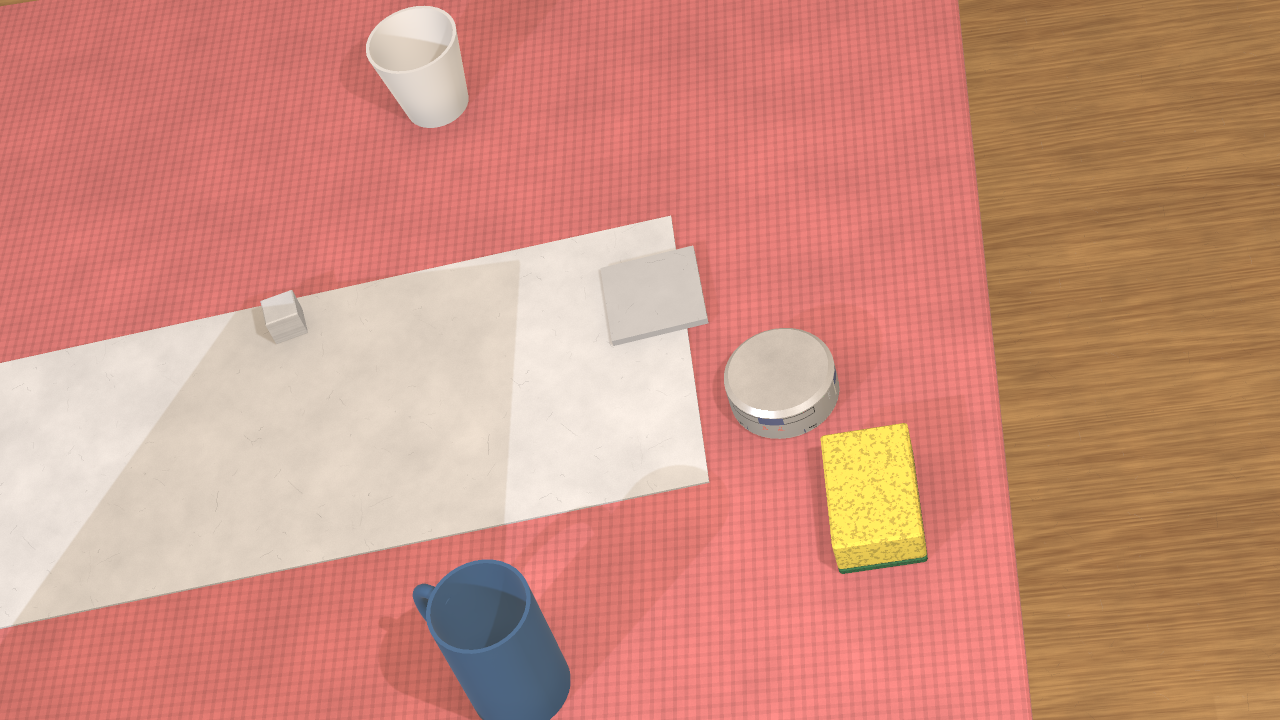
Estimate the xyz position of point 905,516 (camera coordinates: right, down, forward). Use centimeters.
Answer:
(18.8, 11.1, 155.7)

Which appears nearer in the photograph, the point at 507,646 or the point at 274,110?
the point at 507,646

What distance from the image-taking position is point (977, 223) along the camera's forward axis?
5.743 ft

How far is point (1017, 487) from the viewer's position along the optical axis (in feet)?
7.560

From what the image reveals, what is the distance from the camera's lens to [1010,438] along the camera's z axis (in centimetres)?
234.3

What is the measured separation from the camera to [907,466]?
158.2 cm

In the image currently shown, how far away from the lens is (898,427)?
1604mm

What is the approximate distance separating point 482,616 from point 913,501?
1.043 feet

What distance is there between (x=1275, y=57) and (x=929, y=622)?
4.227 ft

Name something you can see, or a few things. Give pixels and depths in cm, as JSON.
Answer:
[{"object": "cup", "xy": [421, 64], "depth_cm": 196.3}, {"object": "cube", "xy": [284, 317], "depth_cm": 181.0}]

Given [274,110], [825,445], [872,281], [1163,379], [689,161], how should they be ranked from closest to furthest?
[825,445], [872,281], [689,161], [274,110], [1163,379]

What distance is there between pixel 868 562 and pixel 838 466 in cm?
7.4

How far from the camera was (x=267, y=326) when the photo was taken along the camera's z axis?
5.944 ft

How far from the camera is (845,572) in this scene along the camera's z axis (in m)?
1.581

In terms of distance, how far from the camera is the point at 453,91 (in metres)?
1.921

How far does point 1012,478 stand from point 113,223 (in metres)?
0.963

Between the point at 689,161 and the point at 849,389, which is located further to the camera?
the point at 689,161

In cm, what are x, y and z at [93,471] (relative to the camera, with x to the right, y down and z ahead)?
(-44.6, 9.1, 179.2)
